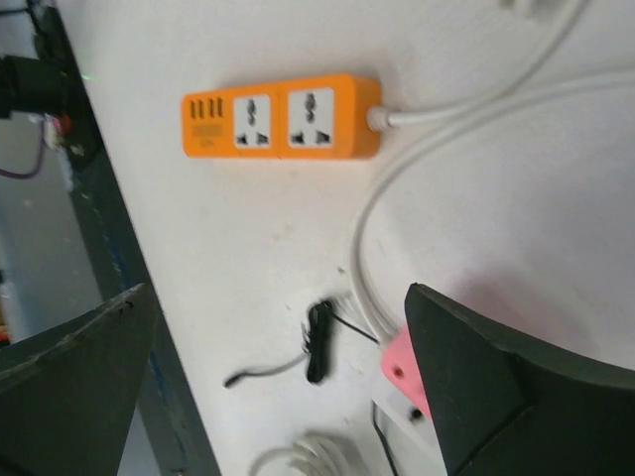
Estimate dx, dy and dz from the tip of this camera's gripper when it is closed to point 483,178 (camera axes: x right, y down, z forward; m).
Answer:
(0.100, -0.050, 0.086)

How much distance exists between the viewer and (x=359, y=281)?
11.23 inches

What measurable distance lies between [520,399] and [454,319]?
3.1 centimetres

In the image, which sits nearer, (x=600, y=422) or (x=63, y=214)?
(x=600, y=422)

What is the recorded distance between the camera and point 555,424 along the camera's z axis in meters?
0.07

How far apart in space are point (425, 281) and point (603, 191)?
100mm

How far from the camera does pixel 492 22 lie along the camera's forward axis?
22.0 cm

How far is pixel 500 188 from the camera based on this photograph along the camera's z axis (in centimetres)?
23.0

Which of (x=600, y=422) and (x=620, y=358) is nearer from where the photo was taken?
(x=600, y=422)

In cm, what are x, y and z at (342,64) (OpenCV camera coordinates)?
(1.5, -10.9, 27.3)

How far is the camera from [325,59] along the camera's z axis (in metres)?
0.28

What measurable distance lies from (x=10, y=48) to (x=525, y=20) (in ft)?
2.17

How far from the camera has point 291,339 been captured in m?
0.34

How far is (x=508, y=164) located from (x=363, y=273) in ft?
0.36

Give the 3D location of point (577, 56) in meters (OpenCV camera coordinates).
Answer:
(0.117, -0.082, 0.203)

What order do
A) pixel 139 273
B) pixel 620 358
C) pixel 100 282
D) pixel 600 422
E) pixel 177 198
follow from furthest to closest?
pixel 100 282 > pixel 139 273 > pixel 177 198 > pixel 620 358 > pixel 600 422

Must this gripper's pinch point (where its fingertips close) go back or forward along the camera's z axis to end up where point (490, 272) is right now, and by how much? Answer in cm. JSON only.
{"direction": "forward", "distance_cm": 9.0}

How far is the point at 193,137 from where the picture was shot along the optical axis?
1.060 ft

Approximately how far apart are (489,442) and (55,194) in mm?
626

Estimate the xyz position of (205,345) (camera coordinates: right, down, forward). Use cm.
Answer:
(-10.8, 10.3, 40.3)

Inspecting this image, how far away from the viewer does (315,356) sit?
1.016 feet

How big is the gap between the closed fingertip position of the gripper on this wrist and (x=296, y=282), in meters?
0.17

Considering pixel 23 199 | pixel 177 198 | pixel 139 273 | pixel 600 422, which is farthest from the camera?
pixel 23 199

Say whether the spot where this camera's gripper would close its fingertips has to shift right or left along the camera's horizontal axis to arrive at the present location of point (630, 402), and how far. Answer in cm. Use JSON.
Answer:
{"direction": "right", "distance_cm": 5.2}

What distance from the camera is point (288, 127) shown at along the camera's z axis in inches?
10.57

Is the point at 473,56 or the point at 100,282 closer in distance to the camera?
the point at 473,56

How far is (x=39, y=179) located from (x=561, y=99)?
0.65 meters
